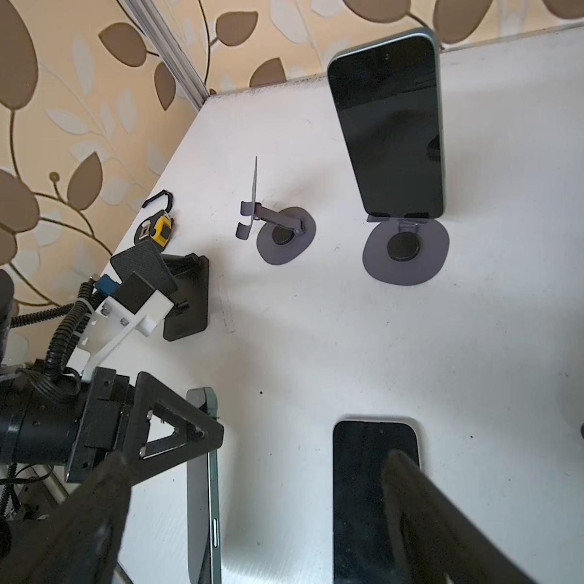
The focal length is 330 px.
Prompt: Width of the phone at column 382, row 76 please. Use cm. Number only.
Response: 7.0

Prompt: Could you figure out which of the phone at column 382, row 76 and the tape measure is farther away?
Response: tape measure

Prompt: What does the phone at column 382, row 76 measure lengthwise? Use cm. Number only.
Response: 14.4

